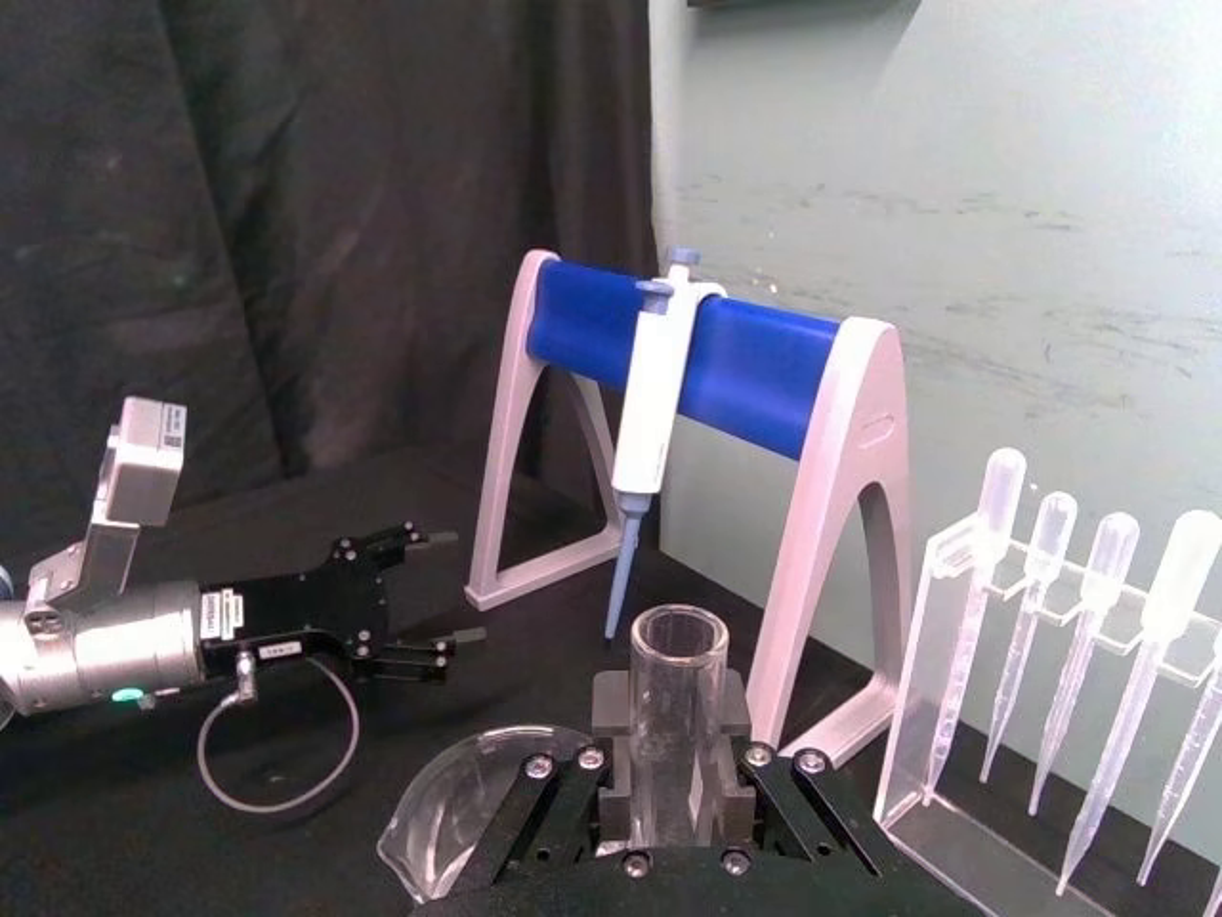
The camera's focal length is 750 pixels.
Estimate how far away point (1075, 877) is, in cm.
39.5
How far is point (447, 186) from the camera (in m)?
0.808
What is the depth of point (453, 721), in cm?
50.5
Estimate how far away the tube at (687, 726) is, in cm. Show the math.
Actual span: about 1.7 cm
Endpoints: (631, 726), (720, 726)
Apparent span = 720 - 631 = 89 px
Depth = focal length * actual span / apparent span = 750 * 1.7 / 89 = 14.3 cm
